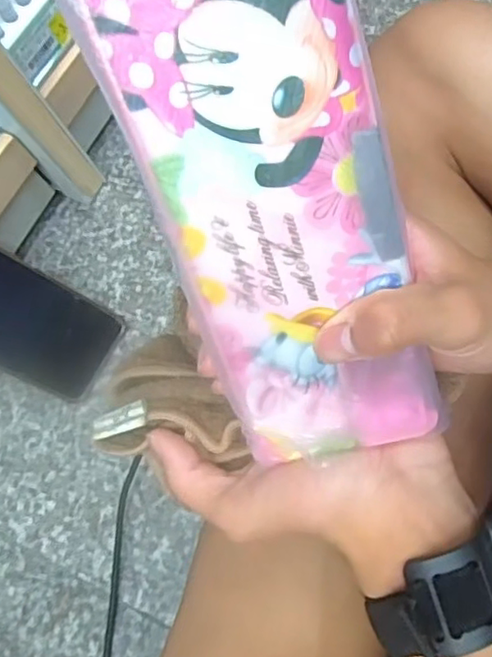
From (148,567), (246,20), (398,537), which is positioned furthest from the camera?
(148,567)

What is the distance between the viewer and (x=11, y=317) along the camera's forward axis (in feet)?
1.665

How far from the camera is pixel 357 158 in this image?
19.1 cm

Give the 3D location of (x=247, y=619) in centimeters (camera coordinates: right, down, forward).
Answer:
(0.4, 14.9, 36.2)

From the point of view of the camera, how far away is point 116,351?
55.8 centimetres

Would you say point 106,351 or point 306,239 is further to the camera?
point 106,351

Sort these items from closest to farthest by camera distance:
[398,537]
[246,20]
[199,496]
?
1. [246,20]
2. [398,537]
3. [199,496]

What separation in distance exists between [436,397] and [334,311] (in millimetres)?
68

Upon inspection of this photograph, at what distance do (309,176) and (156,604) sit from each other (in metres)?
0.408

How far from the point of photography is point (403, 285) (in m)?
0.219

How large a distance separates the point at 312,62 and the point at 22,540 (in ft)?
1.545

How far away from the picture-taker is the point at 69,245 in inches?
23.28

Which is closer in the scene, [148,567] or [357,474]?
[357,474]

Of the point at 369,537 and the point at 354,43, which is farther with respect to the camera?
the point at 369,537

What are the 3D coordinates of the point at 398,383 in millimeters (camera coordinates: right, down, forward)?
(62, 21, 249)

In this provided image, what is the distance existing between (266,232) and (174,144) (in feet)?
0.138

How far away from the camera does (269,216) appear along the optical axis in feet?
0.668

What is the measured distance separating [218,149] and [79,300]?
0.362m

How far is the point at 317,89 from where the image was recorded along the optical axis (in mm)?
176

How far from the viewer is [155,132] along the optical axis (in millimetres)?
190

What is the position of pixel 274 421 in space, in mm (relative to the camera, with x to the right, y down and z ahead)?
(13, 35, 259)

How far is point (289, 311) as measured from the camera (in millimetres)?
228

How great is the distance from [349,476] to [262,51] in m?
0.173
